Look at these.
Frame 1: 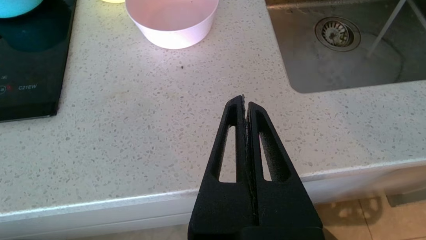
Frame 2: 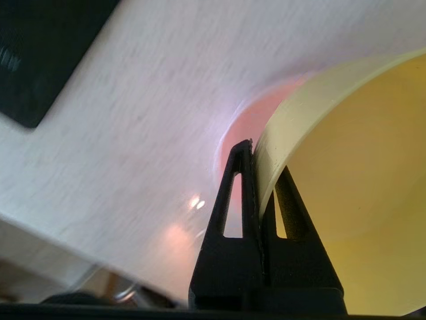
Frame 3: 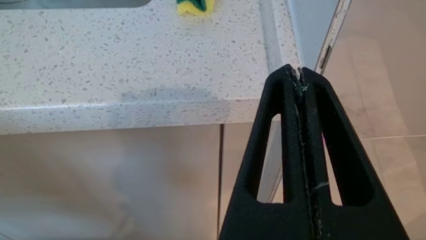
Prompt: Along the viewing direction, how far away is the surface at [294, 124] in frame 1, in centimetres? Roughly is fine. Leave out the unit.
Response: 29

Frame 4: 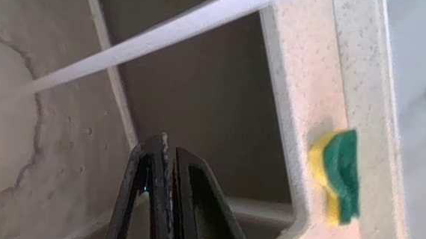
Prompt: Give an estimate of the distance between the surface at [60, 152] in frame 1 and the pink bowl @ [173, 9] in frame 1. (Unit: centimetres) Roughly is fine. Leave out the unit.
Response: 24

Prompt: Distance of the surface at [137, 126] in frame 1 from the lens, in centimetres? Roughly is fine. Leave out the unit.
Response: 30

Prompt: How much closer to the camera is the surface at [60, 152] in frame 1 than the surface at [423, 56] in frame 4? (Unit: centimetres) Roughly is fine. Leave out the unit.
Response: 22

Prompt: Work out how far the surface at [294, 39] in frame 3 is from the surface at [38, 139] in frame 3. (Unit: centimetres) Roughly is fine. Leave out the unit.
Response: 24

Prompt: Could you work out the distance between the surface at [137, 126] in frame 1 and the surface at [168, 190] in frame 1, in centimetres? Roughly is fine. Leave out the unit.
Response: 9

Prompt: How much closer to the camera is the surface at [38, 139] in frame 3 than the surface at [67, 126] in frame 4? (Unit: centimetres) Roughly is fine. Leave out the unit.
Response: 14

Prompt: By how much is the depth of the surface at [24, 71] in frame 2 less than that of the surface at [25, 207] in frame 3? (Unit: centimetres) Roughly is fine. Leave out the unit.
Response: 34

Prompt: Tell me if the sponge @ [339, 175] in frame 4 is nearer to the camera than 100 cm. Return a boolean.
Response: True

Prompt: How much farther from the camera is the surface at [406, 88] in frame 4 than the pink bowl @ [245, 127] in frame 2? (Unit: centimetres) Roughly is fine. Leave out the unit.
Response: 30

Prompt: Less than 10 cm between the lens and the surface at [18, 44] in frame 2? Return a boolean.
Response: False

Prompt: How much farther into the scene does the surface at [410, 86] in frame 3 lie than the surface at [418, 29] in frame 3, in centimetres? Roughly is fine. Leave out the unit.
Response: 5

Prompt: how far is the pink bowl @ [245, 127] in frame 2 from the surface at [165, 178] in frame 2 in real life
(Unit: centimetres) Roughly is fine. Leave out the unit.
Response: 9

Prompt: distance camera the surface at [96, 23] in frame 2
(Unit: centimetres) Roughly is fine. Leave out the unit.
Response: 20

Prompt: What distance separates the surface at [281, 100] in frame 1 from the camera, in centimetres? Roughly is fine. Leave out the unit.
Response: 30

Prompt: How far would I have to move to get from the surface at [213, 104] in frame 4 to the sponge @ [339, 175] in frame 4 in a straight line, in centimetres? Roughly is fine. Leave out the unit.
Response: 15

